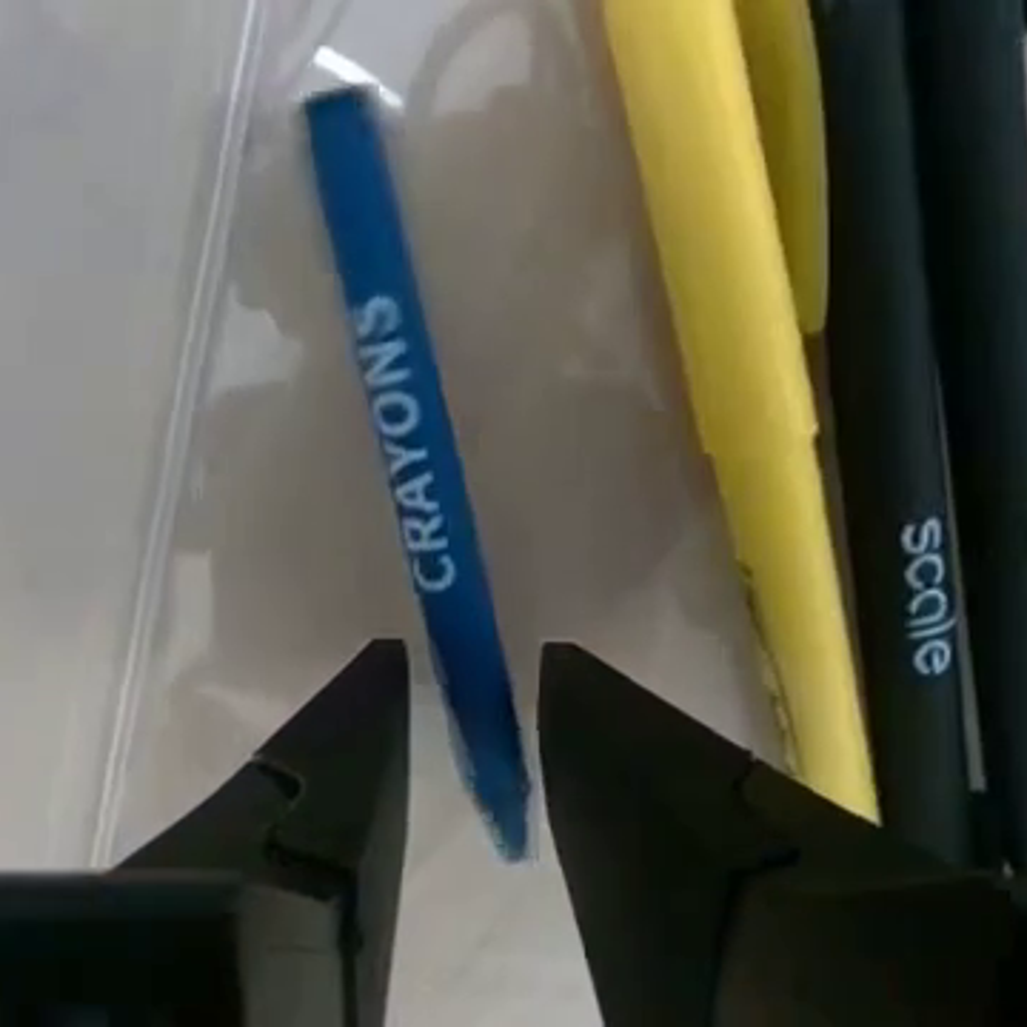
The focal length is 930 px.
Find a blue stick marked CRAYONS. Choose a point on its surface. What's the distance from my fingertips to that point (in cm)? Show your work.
Where the fingertips would meet: pixel (483, 675), depth ≈ 10.9 cm
Blue stick marked CRAYONS: pixel (409, 429), depth ≈ 9.3 cm
Forward = object depth - fingertip depth = 9.3 - 10.9 = -1.6 cm
Right of the fingertips ≈ -0.9 cm
Down from the fingertips ≈ -2.7 cm
Straight-line distance = sqrt(forward^2 + right^2 + down^2) = sqrt((-1.6)^2 + (-0.9)^2 + (-2.7)^2) = 3.3 cm
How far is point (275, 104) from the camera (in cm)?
9.6
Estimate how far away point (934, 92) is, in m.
0.087
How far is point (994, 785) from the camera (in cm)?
10.1
